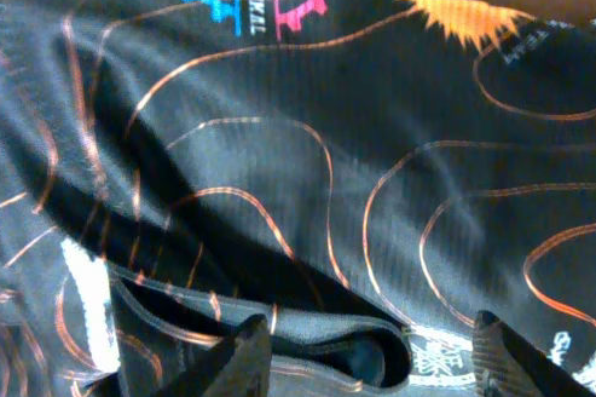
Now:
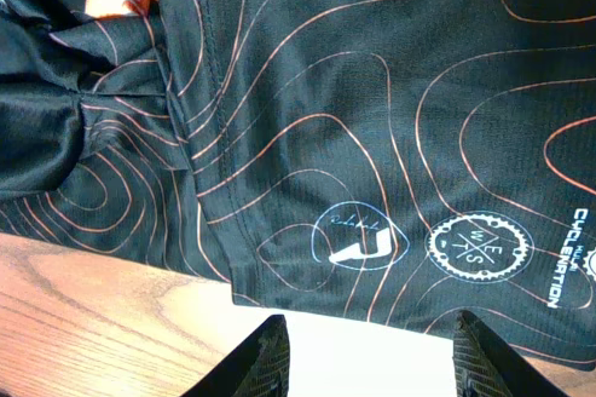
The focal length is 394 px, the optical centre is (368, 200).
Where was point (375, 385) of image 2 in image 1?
out of view
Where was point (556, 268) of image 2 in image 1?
hidden
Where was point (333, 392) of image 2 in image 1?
out of view
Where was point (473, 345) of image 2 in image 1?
on the gripper
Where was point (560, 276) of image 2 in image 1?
hidden
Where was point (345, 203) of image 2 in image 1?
hidden
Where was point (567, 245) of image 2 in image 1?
hidden
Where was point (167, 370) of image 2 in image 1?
out of view
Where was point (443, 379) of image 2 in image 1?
out of view
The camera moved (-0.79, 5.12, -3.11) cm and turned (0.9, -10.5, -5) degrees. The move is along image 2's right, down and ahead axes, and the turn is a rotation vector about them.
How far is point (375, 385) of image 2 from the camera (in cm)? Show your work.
In image 1: out of view, so can't triangulate
Depth: about 23.5 cm
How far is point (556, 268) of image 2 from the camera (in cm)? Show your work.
In image 1: hidden, so can't triangulate
Depth: about 17.2 cm
